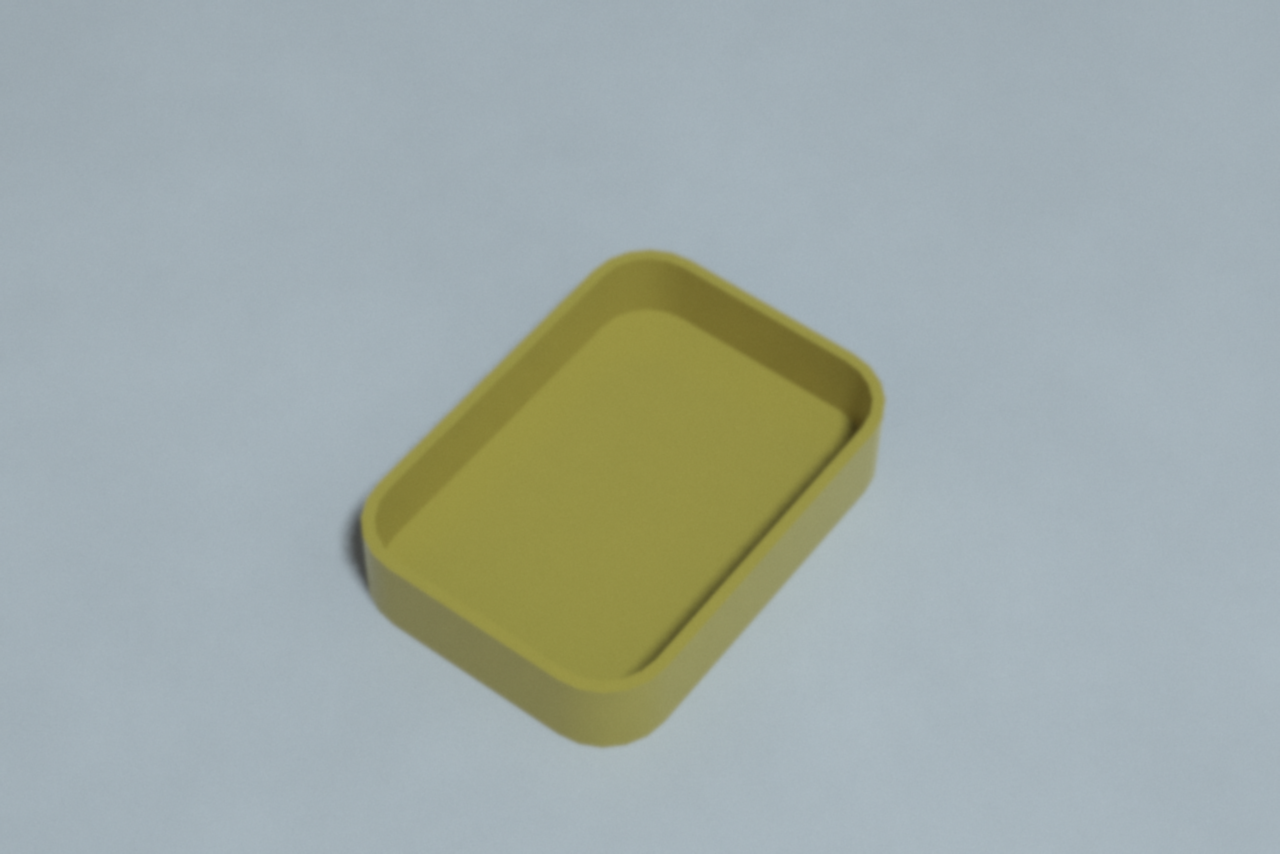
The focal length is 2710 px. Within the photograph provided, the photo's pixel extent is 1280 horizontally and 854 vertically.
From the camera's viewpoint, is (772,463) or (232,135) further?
(232,135)

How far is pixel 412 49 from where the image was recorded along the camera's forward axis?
57.8cm

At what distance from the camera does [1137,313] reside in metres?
0.537

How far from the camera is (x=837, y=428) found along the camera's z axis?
51.4 cm

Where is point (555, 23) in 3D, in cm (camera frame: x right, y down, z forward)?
(-1.8, -8.7, 58.4)

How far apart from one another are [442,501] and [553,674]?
0.054 meters

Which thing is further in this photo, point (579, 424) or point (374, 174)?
point (374, 174)

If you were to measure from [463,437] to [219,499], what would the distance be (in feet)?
0.156

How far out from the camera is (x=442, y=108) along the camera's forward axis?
1.863 ft

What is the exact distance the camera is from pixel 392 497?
488 mm

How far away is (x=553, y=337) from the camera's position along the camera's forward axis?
512 mm

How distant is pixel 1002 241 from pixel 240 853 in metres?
0.199

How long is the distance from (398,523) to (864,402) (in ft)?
0.295

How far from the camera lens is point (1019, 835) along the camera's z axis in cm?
46.5

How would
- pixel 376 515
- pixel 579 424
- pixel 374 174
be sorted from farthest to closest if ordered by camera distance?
1. pixel 374 174
2. pixel 579 424
3. pixel 376 515

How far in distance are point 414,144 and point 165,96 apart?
0.179ft

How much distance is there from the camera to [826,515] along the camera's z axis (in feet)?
1.627

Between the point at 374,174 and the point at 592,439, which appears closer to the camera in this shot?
the point at 592,439

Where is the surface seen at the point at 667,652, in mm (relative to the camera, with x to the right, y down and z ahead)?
(5, 39, 465)

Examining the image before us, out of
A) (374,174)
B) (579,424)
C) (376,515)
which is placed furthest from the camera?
(374,174)

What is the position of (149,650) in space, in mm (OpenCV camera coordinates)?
(-88, 40, 485)

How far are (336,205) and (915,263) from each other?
118mm

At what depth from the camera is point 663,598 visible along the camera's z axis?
490mm
